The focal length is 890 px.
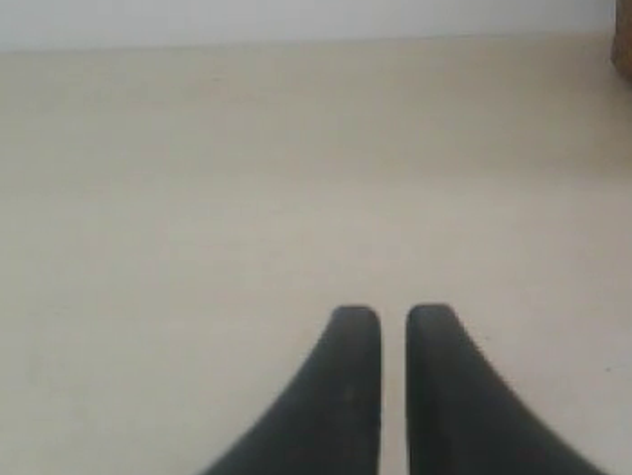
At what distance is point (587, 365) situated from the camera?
0.385m

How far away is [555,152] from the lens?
531mm

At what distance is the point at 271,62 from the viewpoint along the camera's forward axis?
66.2 centimetres

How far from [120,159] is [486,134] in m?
0.228

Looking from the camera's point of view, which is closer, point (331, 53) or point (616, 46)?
point (616, 46)

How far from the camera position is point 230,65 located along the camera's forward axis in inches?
26.00

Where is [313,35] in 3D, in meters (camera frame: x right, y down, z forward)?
(-0.003, -0.157, 0.682)

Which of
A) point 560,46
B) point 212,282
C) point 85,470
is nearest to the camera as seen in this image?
point 85,470

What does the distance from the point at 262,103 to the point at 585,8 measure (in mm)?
262

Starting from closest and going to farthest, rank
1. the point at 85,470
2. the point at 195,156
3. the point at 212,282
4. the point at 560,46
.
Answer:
the point at 85,470
the point at 212,282
the point at 195,156
the point at 560,46

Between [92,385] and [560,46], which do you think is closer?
[92,385]

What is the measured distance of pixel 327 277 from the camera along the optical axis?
448 mm

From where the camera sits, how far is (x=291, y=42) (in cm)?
68.6

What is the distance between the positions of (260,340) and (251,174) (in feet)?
0.482

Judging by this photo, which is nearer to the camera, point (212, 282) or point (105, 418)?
point (105, 418)

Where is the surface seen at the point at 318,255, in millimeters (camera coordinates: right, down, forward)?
(2, 9, 464)

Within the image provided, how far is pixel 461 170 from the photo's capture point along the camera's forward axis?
52.1cm

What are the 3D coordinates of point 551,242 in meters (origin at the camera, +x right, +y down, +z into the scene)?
(0.123, 0.003, 0.458)

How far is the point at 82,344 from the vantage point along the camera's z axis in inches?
16.61

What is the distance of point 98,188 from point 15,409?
171 mm

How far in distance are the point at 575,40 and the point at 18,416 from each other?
1.568 feet

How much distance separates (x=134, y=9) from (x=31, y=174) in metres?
0.186

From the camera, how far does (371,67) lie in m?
0.647
